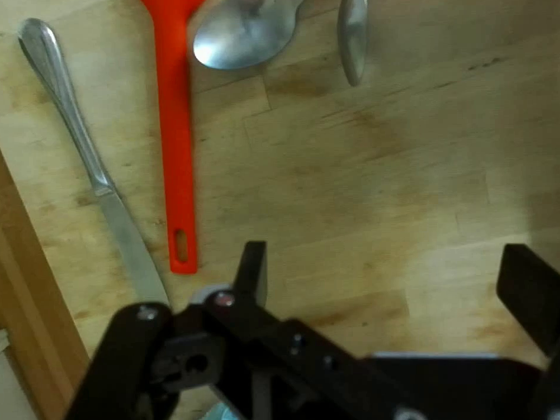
Of pixel (387, 21) and pixel (94, 191), the one with the larger depth is pixel (94, 191).
Between pixel (514, 113) and pixel (91, 86), the more distant from the lens is pixel (91, 86).
Between pixel (547, 301) and pixel (519, 155), the one that comes first in depth is pixel (547, 301).
Pixel (505, 316) sits 286 mm from the camera.
In the real scene, pixel (387, 21) and pixel (519, 155) are separated by 114 mm, point to point.
Pixel (91, 86) lies at a distance from pixel (547, 301) of about 293 mm.
